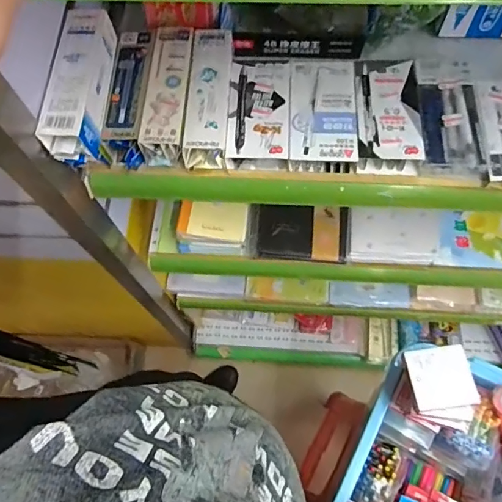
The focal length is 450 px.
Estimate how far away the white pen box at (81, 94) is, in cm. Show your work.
Edge pixels: (80, 8), (70, 163)
Physical size ≈ 17.4 cm
Apparent size = √((80 − 70)² + (163 − 8)²) = 155 px
Depth = focal length × physical size / apparent size = 450 × 17.4 / 155 = 50.5 cm
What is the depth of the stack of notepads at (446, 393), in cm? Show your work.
Edge pixels: (445, 345), (465, 432)
Physical size ≈ 13.0 cm
Apparent size = √((465 − 445)² + (432 − 345)²) = 89 px
Depth = focal length × physical size / apparent size = 450 × 13.0 / 89 = 65.7 cm
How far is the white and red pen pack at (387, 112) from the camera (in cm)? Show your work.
Edge pixels: (389, 62), (389, 175)
Physical size ≈ 13.3 cm
Apparent size = 175 − 62 = 113 px
Depth = focal length × physical size / apparent size = 450 × 13.3 / 113 = 53.0 cm
